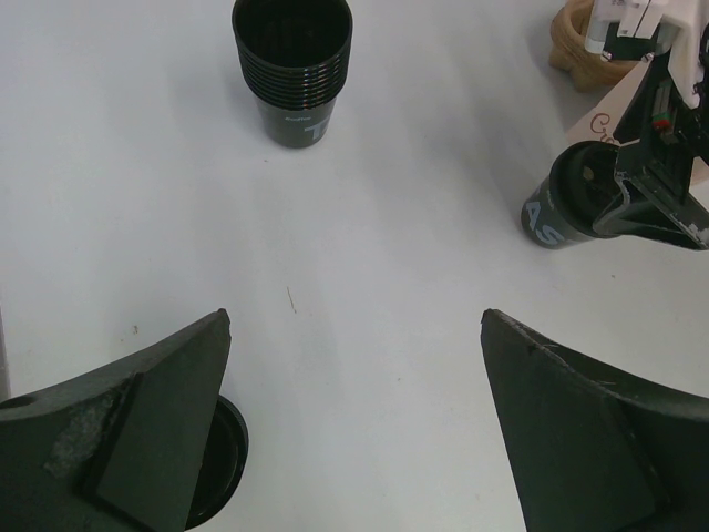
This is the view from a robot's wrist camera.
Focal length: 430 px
To end up at the cup, should the brown paper bag near (596,126) be nudged left or right?

left

Would advancing the gripper 0.12 m along its pointing direction carry the fingertips beyond the point level with the cup? Yes or no?

no

Does the gripper overshoot the brown paper bag near (596,126) with its fingertips when it advances 0.5 m in its pointing direction? Yes or no?

yes

in the picture, is the cup down or up relative to the brown paper bag near (596,126)?

up

